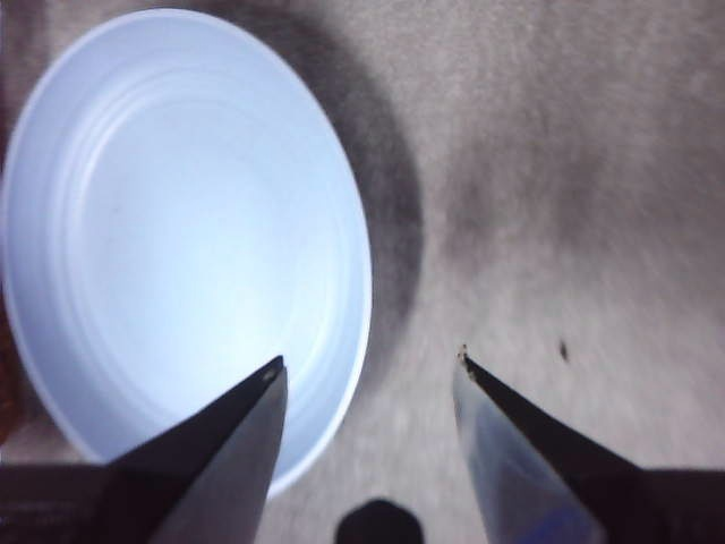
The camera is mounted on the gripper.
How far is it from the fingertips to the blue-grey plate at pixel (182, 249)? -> 150mm
